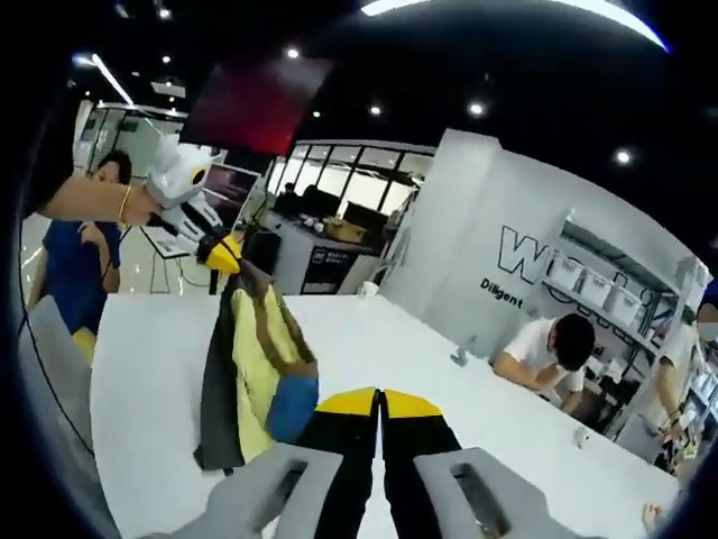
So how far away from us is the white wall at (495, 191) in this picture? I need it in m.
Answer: 2.378 m
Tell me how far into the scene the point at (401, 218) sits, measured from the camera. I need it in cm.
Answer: 266.1 cm
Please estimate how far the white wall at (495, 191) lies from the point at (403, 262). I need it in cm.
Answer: 142.1 cm
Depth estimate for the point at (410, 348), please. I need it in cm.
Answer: 80.1 cm
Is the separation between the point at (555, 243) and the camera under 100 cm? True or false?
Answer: false
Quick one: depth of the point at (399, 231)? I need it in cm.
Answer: 263.8 cm
